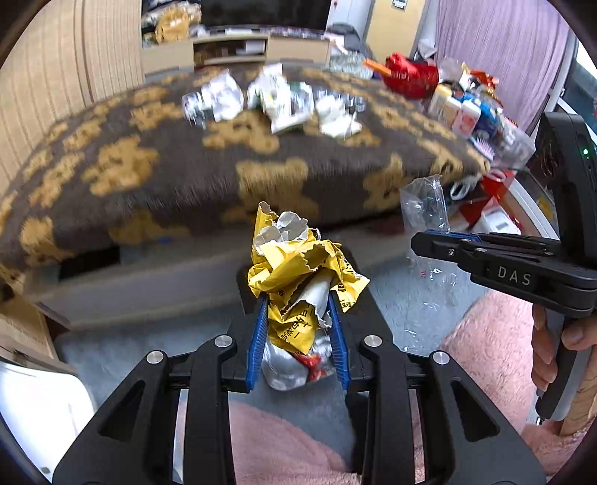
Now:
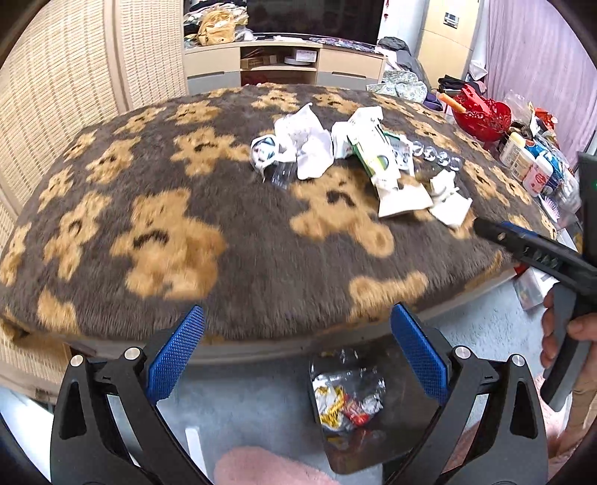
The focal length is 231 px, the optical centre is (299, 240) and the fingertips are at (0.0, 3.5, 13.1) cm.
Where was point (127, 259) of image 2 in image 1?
[93, 178]
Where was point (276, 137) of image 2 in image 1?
[200, 94]
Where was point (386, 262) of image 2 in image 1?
[270, 155]
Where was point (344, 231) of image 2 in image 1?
[240, 142]
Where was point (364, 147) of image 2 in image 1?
[263, 92]
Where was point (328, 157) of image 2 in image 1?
[239, 105]
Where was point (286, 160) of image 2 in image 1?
[205, 108]
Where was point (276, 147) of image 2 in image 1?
[199, 100]
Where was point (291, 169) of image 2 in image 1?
[209, 114]
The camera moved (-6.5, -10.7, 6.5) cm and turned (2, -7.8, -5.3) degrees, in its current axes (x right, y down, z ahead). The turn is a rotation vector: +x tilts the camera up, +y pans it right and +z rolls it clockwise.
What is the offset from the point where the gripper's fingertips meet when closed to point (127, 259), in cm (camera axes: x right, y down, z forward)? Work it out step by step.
Match in image 1: (93, 178)
Lens distortion: too large to triangulate
Depth by eye ≈ 16.5 cm
Right of the camera ≈ -15.6 cm
Down from the camera ≈ 1.7 cm
From the fingertips = (right, down, depth) − fingertips = (-15.6, 1.7, 16.5) − (0.0, 3.5, 13.1) = (-15.6, -1.8, 3.4) cm
Would closing now pinch that exact spot? no
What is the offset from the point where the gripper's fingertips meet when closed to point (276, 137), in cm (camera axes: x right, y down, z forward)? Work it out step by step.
Match in image 1: (200, 94)
Lens distortion: too large to triangulate
Depth by eye ≈ 25.5 cm
Right of the camera ≈ -2.7 cm
Down from the camera ≈ -12.3 cm
From the fingertips = (right, down, depth) − fingertips = (-2.7, -12.3, 25.5) − (0.0, 3.5, 13.1) = (-2.7, -15.8, 12.4) cm
Would closing now pinch that exact spot? no
